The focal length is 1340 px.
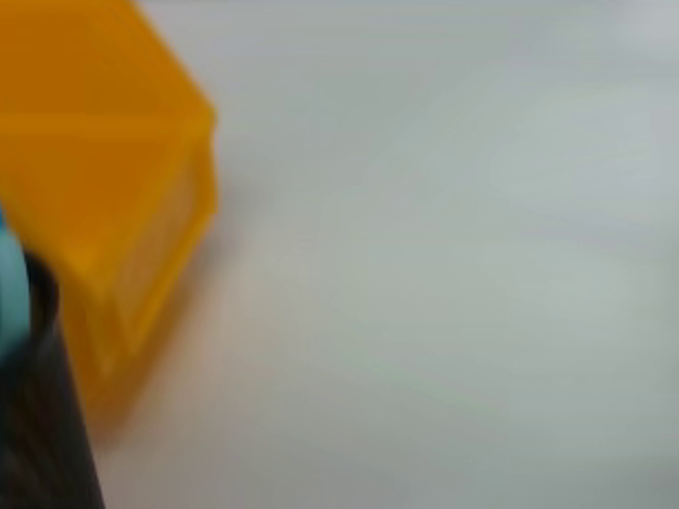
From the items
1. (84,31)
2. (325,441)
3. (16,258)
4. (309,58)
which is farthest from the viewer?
(309,58)

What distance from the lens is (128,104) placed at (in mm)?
537

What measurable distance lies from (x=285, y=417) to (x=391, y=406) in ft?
0.117

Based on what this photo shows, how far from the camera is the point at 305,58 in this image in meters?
0.755

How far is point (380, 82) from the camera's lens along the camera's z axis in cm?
71.3

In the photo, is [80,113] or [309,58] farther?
[309,58]

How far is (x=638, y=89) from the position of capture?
0.670 m

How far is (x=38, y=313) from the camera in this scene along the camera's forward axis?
32.7 centimetres

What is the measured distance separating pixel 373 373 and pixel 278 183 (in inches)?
6.57

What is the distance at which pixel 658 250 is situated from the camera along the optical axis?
52.5cm

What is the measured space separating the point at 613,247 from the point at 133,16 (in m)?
0.207

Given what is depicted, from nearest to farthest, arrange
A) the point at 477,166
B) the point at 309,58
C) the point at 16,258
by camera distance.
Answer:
the point at 16,258, the point at 477,166, the point at 309,58

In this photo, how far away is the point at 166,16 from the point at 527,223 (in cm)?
36.5

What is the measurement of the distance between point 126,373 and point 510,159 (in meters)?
0.220

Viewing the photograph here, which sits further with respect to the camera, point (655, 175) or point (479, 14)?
point (479, 14)

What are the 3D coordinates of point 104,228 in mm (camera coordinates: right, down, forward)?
(-94, -11, 543)

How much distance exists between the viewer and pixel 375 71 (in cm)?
72.7

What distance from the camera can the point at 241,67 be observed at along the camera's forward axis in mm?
750

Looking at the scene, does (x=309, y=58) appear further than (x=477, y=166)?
Yes

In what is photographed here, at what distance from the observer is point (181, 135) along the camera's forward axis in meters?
0.518

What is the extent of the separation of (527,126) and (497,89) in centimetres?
5.1

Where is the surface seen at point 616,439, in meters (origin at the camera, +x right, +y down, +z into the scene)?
(0.087, 0.058, 0.420)

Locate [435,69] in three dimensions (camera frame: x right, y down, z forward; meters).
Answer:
(0.051, -0.099, 0.723)
